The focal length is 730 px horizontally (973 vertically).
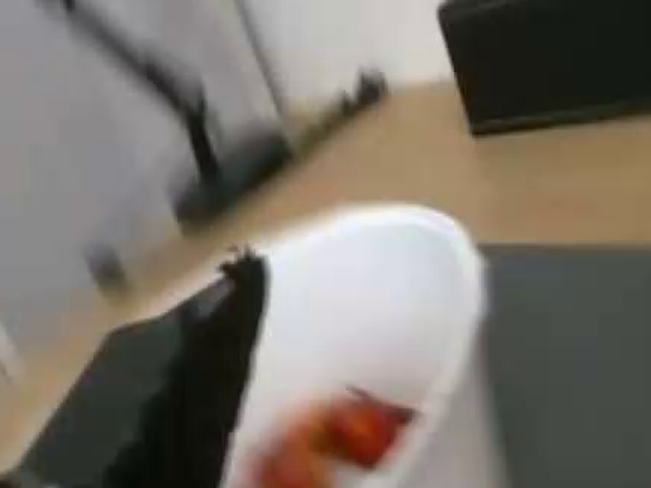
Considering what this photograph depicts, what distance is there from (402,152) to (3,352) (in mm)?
399

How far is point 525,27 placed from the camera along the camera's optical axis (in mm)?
570

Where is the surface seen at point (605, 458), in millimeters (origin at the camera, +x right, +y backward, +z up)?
(129, -321, -74)

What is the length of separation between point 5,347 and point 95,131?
351 mm

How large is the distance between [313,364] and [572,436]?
14.8cm

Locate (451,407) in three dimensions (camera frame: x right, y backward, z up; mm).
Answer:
(46, -258, -44)

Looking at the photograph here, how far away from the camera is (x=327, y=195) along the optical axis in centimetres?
69.0

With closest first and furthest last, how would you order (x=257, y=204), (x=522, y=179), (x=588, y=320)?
(x=588, y=320), (x=522, y=179), (x=257, y=204)

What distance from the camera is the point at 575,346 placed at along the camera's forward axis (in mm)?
382

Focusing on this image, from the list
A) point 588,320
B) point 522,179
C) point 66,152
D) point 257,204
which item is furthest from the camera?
point 66,152

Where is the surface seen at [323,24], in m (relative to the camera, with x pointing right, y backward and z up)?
(0.003, -0.945, 0.206)

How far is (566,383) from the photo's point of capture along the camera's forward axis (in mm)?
365

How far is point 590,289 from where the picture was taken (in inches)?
16.15

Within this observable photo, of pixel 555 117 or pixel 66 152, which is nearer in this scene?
pixel 555 117

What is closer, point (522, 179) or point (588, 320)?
point (588, 320)

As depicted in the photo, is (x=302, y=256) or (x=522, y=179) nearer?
(x=302, y=256)

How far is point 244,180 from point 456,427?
21.65 inches

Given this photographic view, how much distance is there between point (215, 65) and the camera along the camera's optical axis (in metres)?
1.054

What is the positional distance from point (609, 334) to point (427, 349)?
0.347 feet

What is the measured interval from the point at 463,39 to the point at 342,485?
342 mm

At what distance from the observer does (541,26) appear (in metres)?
0.558

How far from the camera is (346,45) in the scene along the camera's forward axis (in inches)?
36.59

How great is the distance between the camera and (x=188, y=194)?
827 mm
